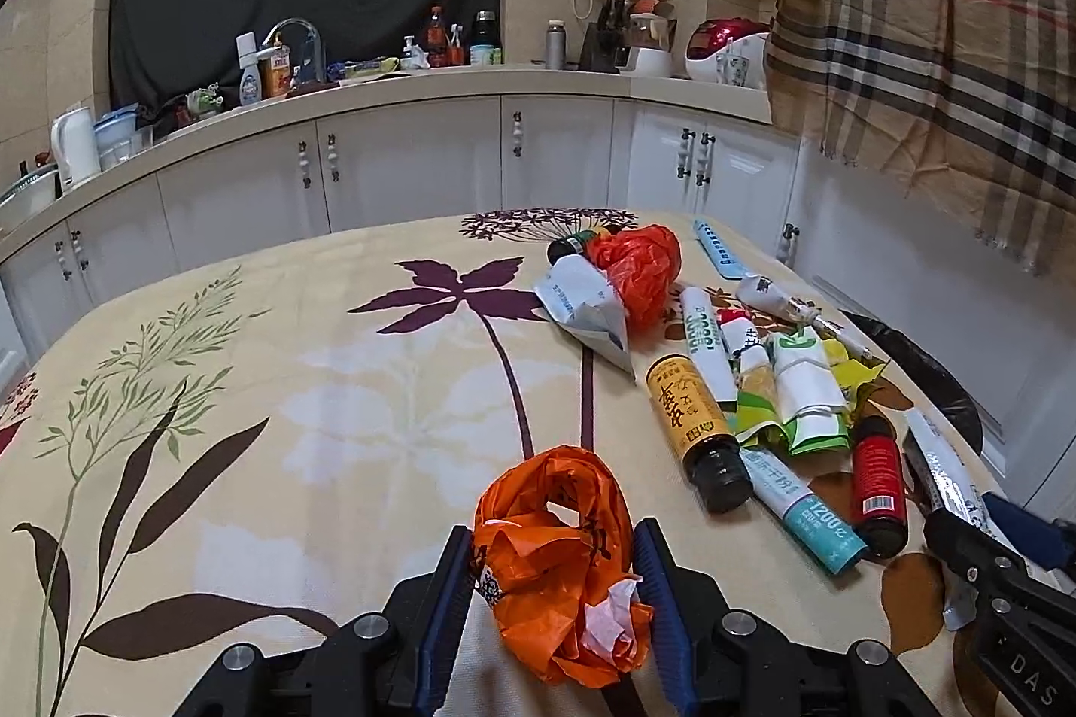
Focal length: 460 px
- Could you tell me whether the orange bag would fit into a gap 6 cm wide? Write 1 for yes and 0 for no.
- 1
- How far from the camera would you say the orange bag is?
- 9.7 cm.
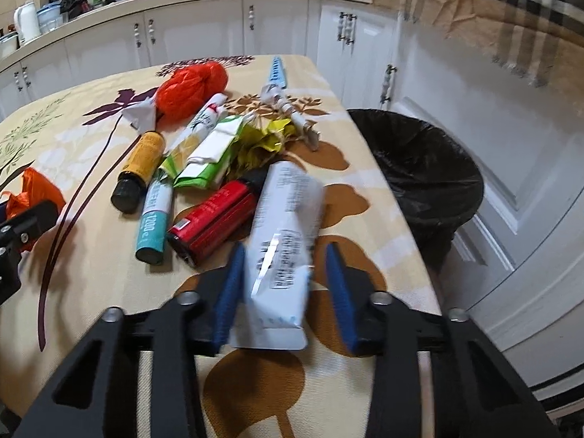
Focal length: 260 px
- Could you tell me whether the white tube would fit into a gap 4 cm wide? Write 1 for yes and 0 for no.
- 1
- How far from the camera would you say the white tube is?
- 11.1 cm.
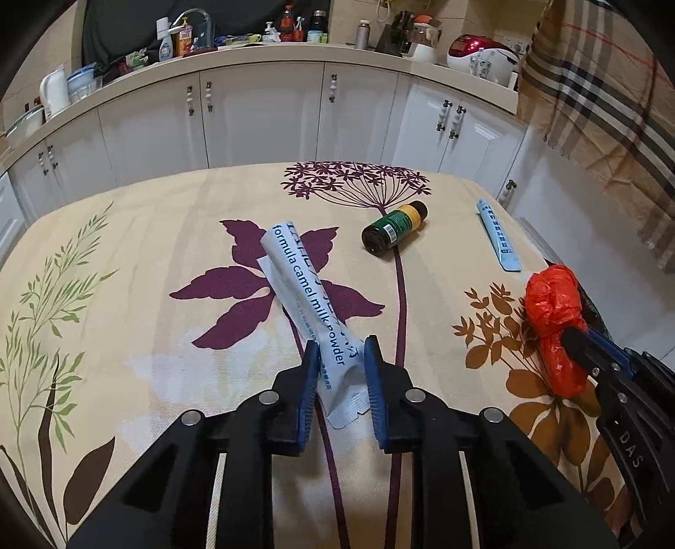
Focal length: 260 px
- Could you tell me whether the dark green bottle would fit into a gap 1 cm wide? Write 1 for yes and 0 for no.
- 0
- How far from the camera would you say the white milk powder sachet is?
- 12.1 cm.
